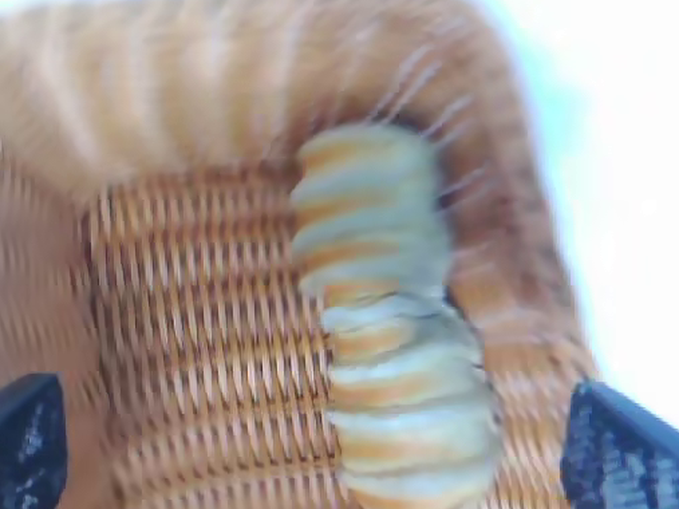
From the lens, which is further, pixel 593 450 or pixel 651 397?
pixel 651 397

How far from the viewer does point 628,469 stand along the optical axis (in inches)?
4.04

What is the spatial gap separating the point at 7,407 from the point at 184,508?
0.631 ft

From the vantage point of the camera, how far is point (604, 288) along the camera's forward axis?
323 mm

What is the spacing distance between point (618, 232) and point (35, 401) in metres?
0.29

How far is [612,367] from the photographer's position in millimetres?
314

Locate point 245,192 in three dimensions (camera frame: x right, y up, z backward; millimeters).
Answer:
(-42, 28, -305)

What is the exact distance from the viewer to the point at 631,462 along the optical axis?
0.334 feet

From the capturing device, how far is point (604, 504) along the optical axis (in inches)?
4.32

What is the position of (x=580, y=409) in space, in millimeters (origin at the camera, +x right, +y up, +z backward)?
(40, -26, -118)

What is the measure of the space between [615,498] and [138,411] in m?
0.22

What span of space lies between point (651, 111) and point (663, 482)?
0.974ft

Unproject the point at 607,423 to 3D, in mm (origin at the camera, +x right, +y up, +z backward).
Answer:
(41, -26, -109)

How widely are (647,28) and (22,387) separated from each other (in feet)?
1.16

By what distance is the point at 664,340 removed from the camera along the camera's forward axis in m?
0.32

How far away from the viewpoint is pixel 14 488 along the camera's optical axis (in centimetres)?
10.1

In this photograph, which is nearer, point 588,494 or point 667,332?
point 588,494

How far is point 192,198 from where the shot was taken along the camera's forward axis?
0.30m

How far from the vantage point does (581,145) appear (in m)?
0.34
